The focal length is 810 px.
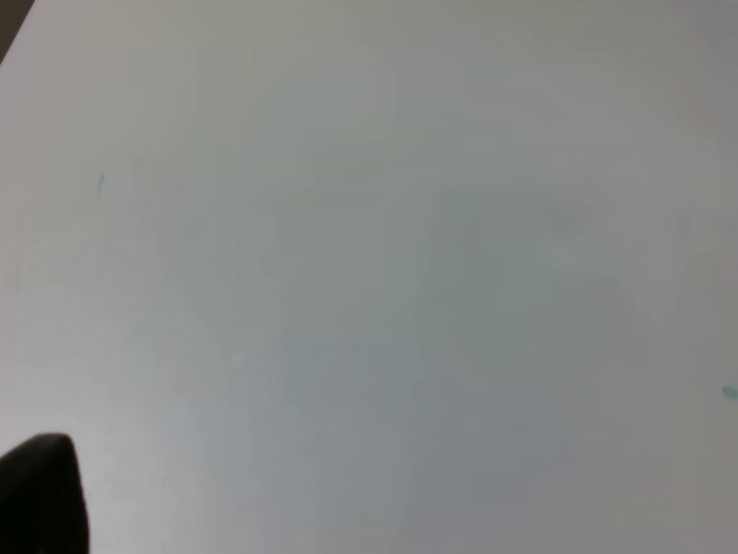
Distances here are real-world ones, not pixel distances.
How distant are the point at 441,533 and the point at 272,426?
0.085 meters

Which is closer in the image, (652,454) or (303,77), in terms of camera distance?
(652,454)

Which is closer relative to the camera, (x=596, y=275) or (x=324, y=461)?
(x=324, y=461)

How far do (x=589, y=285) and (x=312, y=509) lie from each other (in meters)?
0.183

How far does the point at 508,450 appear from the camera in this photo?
0.363 m

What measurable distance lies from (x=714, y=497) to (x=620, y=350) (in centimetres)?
7.8

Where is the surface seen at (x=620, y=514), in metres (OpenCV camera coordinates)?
(0.109, 0.103, 0.353)

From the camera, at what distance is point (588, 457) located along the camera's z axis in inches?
14.39

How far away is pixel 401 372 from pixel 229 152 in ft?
0.509

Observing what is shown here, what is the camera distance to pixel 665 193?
0.457 metres

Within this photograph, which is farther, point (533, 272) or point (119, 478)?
point (533, 272)

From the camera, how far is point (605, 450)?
1.208ft

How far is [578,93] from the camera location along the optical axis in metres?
0.492

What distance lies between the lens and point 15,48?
465mm

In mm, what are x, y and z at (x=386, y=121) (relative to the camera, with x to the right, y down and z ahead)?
(10, -88, 461)

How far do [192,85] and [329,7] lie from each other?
0.107m

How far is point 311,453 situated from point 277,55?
0.245 meters

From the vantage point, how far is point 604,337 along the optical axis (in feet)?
1.317

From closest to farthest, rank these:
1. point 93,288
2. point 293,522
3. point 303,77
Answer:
1. point 293,522
2. point 93,288
3. point 303,77

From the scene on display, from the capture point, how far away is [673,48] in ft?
1.717

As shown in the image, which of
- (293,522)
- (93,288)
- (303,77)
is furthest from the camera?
(303,77)

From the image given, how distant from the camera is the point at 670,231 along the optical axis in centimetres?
44.3

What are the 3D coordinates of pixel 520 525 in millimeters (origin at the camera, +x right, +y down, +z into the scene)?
(64, 105, 345)
